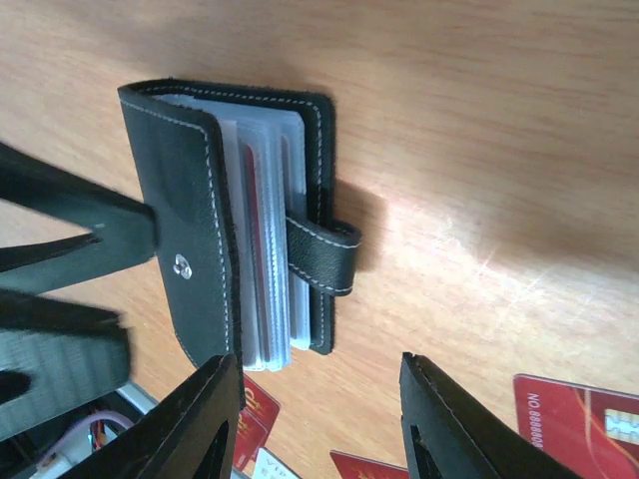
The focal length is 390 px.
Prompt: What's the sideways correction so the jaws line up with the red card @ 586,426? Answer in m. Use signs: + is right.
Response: +0.08

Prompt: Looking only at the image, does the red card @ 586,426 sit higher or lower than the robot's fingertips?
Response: lower

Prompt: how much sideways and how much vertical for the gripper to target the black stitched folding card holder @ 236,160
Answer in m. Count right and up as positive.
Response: (-0.02, +0.04)

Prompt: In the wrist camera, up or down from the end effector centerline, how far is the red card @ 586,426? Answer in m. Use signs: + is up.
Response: -0.03

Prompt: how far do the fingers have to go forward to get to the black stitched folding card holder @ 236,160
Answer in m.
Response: 0.03

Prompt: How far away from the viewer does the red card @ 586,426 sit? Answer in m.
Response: 0.11

